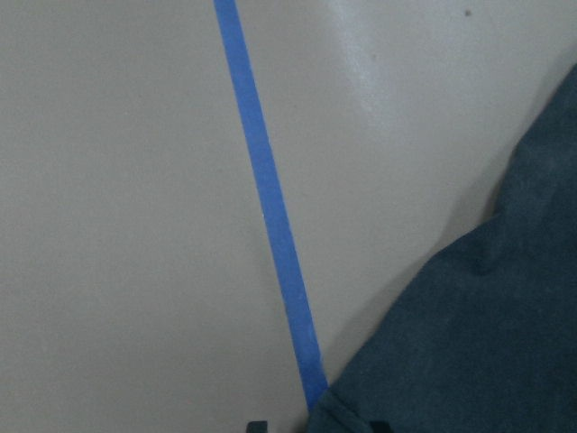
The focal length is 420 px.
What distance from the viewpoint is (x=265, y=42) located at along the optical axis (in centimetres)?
19.7

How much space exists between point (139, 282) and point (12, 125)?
0.09m

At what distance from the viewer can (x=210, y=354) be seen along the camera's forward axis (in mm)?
165

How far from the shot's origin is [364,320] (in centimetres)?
17.5

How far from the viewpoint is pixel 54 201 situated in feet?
0.56

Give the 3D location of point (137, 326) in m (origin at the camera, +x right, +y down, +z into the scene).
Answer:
(-0.059, 0.042, 0.165)

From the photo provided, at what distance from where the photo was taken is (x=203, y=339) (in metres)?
0.17

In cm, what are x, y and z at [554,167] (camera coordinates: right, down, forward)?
(12.3, -2.4, 19.3)

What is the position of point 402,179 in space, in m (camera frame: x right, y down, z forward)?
(0.051, -0.018, 0.190)

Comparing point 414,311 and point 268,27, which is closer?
point 414,311

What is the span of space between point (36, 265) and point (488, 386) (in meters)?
0.19

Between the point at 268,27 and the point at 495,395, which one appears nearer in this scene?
the point at 495,395

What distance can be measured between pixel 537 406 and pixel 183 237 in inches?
6.36

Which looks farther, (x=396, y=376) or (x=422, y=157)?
(x=422, y=157)

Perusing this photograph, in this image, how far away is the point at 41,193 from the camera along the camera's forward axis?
171 mm

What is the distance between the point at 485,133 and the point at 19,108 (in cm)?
21.0

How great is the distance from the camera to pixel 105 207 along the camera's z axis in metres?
0.17

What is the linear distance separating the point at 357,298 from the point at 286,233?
0.04 m

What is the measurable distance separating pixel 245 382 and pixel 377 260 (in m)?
0.07

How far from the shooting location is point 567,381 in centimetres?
17.4

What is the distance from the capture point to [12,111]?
0.580 feet
